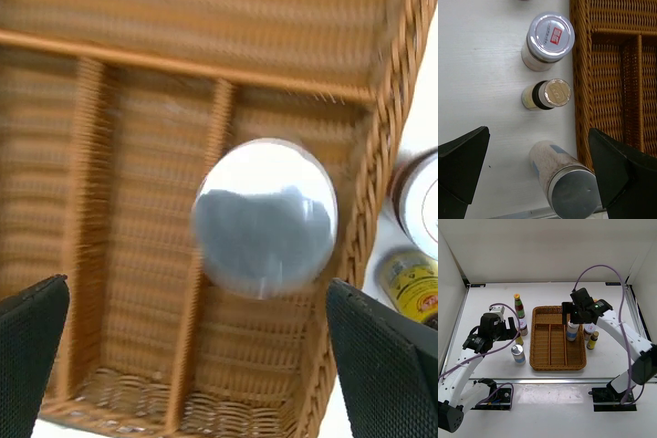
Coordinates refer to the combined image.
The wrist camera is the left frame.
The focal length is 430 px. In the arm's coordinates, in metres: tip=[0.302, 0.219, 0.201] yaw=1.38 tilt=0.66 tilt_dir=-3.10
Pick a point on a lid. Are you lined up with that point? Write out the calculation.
Lid: pixel (265, 217)
Where the gripper would land if lowered straight down: (212, 262)
Offset right in the picture ≈ 0.022 m
Offset up in the picture ≈ 0.020 m
Picture right, in the arm's axes = (cos(yaw), sin(yaw)) = (cos(1.38), sin(1.38)) = (0.190, 0.982)
Picture up, in the arm's axes = (-sin(yaw), cos(yaw)) = (-0.982, 0.190)
Move = offset right · picture right + offset up · picture up = 0.022 · (0.190, 0.982) + 0.020 · (-0.982, 0.190) = (-0.015, 0.025) m
New position = tip + move = (0.302, 0.219) + (-0.015, 0.025) = (0.287, 0.244) m
Length of the move = √((-0.015)² + 0.025²) = 0.029 m
Lined up (within 0.02 m)? 0.029 ≥ 0.02, so no
